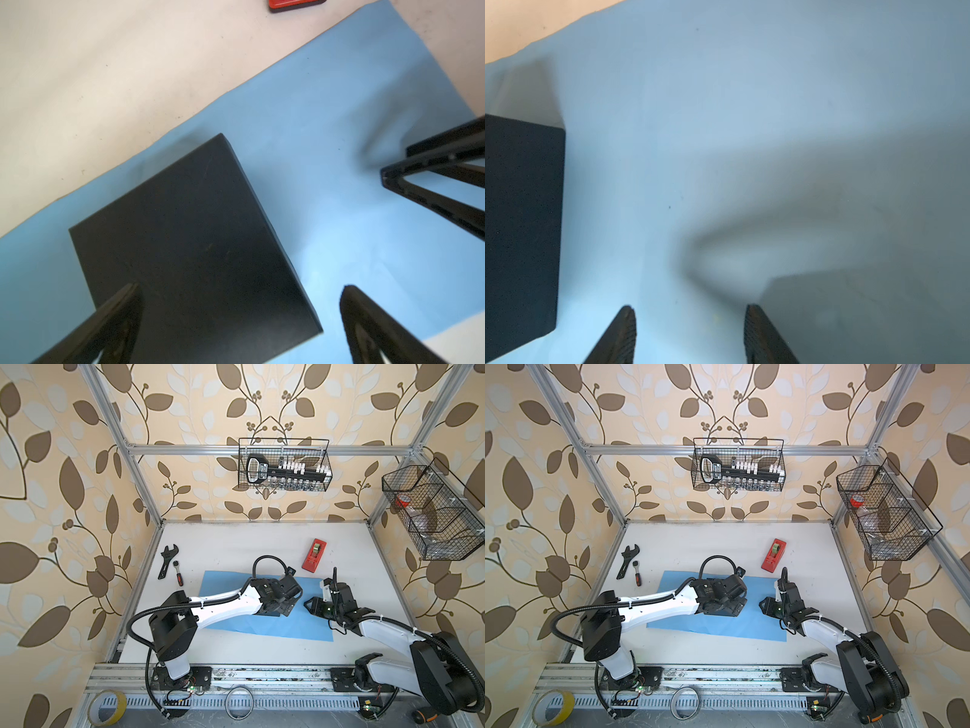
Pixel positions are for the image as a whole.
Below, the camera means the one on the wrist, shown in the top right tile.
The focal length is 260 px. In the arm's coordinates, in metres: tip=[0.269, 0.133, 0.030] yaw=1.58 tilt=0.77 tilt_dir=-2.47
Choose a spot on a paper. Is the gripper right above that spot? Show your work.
Paper: at (751, 109)
Going straight down, the gripper lands at: (687, 319)
Error right in the picture ≈ 0.022 m
Error up in the picture ≈ 0.075 m
Picture right, in the arm's axes = (cos(yaw), sin(yaw)) = (cos(1.58), sin(1.58)) = (-0.009, 1.000)
Picture up, in the arm's axes = (-sin(yaw), cos(yaw)) = (-1.000, -0.009)
Move = error right · picture right + error up · picture up = 0.022 · (-0.009, 1.000) + 0.075 · (-1.000, -0.009) = (-0.075, 0.021) m
Goal = tip + move = (0.269, 0.133) + (-0.075, 0.021) = (0.194, 0.154) m
Distance to move = √((-0.075)² + 0.021²) = 0.078 m
Lined up (within 0.02 m)? 0.078 ≥ 0.02, so no
